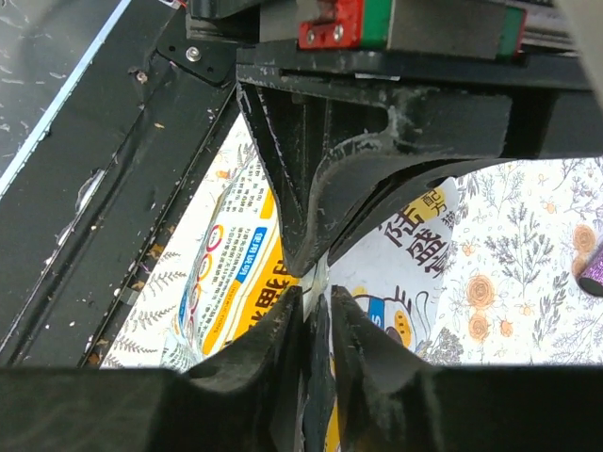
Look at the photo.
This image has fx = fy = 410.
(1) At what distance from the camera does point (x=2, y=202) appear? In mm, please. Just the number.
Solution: 354
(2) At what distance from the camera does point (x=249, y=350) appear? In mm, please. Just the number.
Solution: 79
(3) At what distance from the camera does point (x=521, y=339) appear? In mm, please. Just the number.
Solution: 474
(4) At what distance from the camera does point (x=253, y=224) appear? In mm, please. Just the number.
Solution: 231
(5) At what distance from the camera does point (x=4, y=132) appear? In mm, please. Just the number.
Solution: 361
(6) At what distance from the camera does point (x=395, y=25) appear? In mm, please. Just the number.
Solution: 61
